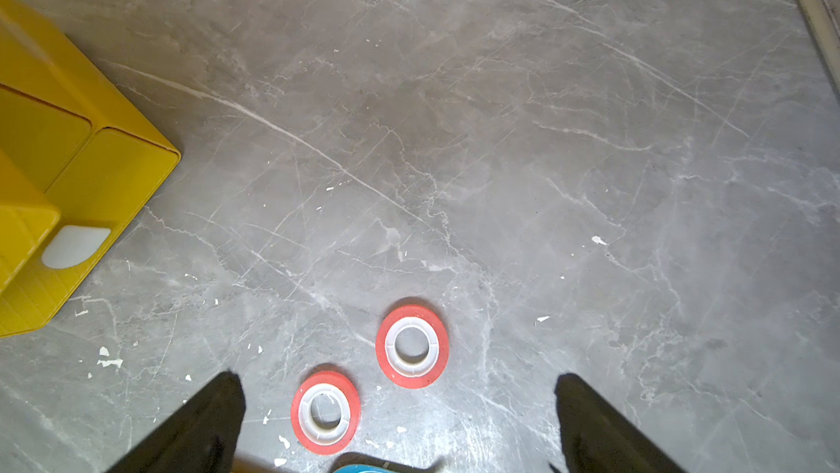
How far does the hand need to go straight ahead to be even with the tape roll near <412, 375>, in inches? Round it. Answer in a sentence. Along the gripper's pointing direction, the tape roll near <412, 375> lies ahead of the fingertips by 4 in.
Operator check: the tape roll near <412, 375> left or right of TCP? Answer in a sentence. To reach the tape roll near <412, 375>, the hand has to go right.
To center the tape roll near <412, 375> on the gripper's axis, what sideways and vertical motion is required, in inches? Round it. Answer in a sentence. The in-plane displacement from the gripper axis to the tape roll near <412, 375> amounts to 1 in to the right and 5 in down.
